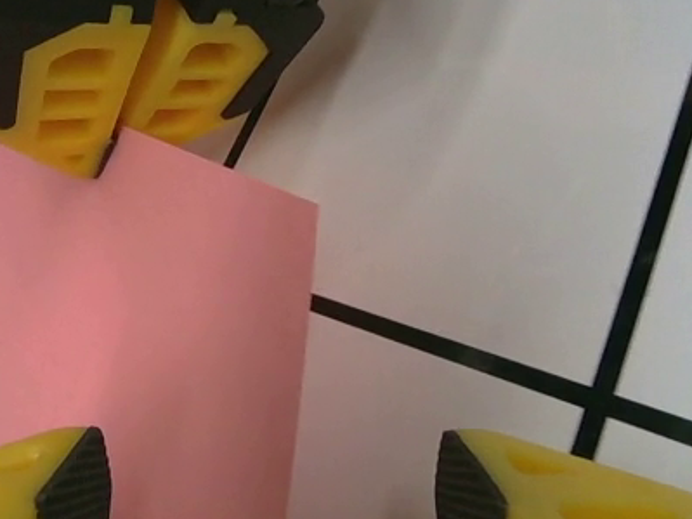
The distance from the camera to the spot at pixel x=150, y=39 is 12.0 centimetres.
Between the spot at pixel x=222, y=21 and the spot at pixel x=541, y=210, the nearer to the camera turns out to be the spot at pixel x=222, y=21.
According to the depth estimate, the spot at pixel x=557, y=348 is 13.1 centimetres from the camera.
